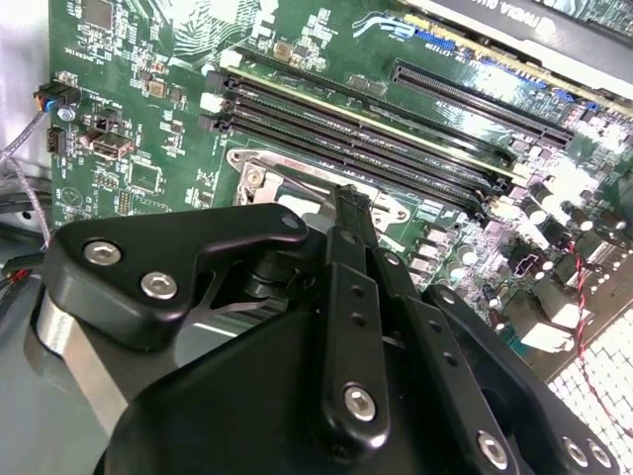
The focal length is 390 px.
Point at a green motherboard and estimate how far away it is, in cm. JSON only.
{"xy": [225, 103], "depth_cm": 17.6}
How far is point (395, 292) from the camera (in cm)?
10.9
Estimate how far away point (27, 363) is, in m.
0.20
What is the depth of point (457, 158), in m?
0.20
